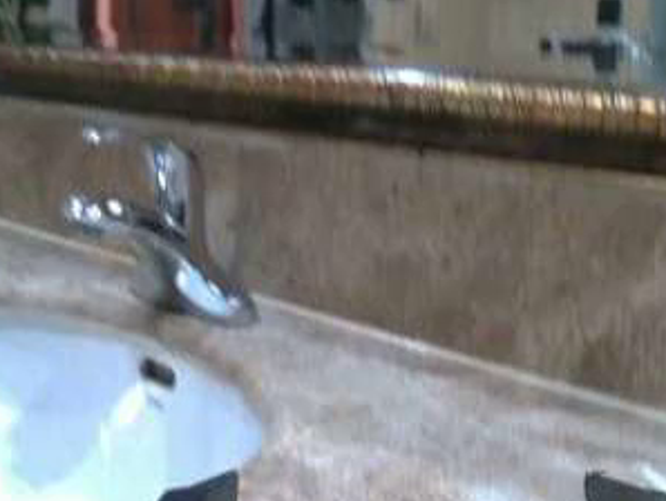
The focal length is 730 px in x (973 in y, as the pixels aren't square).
3D distance between the spot at (463,417) and the spot at (249,191) = 33.1 cm
3D distance between the spot at (325,282) and the spot at (206,142) = 19.5 cm
distance from camera to the spot at (463,417) = 51.6 cm
measured depth of the spot at (249,191) = 75.9 cm
camera-to-spot at (445,379) distance = 58.0 cm
extra camera distance the spot at (515,23) compared to the spot at (206,142) = 125.9 cm
the spot at (325,282) or the spot at (642,200) in front = the spot at (642,200)
